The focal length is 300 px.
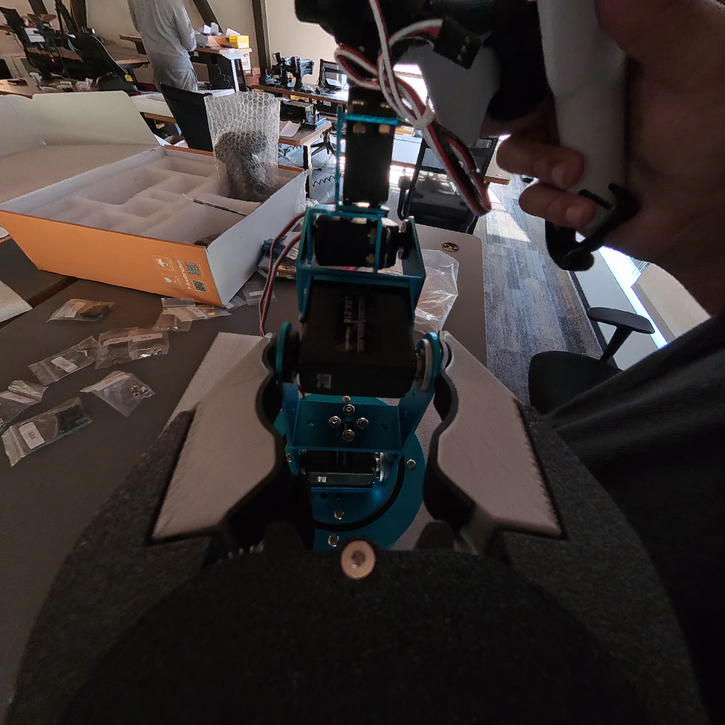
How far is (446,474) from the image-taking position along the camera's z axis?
7.1 centimetres

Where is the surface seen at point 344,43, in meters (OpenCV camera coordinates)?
(-0.007, -0.133, 0.127)

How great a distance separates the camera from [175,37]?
2393 millimetres

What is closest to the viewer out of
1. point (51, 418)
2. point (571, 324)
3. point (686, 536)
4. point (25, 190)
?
point (686, 536)

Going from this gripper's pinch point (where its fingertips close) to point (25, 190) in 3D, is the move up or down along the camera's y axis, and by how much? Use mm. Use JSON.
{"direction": "up", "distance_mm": 223}

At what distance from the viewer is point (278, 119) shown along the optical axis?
539mm

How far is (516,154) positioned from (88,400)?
16.58 inches

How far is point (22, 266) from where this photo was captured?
0.440 meters

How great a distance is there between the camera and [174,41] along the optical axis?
2399 mm

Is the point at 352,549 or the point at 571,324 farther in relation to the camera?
the point at 571,324

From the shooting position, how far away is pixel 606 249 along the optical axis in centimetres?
237.1

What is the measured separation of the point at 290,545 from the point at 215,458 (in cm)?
3.0

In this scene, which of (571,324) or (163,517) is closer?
(163,517)

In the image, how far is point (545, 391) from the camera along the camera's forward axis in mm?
1204

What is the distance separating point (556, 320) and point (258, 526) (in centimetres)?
267.0

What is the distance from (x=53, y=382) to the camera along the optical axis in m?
0.317

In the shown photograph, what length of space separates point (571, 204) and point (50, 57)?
6.761m

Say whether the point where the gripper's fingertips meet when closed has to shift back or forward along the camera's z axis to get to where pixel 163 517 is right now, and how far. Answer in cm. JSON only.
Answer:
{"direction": "back", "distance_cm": 9.1}

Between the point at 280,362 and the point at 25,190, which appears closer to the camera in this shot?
the point at 280,362

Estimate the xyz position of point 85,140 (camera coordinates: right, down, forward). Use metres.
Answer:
(-0.563, -0.452, 0.618)

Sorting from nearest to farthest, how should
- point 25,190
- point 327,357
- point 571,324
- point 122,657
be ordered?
1. point 122,657
2. point 327,357
3. point 25,190
4. point 571,324

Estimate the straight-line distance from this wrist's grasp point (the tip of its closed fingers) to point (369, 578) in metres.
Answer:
0.114

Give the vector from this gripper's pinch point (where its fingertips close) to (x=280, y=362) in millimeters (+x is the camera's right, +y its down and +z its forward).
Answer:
(-30, 14, -42)

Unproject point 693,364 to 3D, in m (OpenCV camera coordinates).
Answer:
(0.196, 0.001, 0.180)

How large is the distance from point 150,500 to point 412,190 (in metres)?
2.392

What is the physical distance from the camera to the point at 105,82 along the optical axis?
2532 mm
